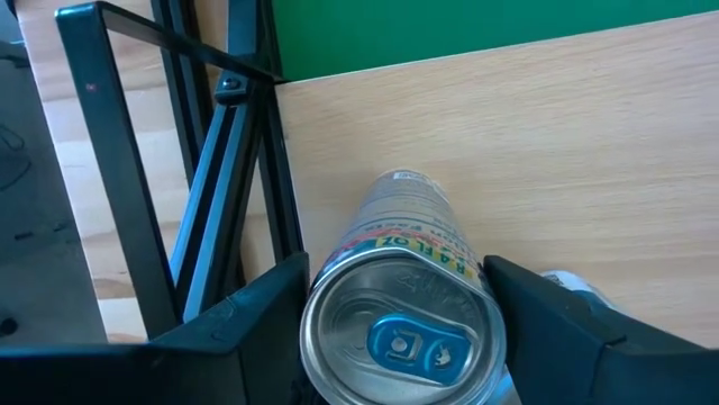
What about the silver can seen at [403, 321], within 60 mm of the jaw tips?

yep

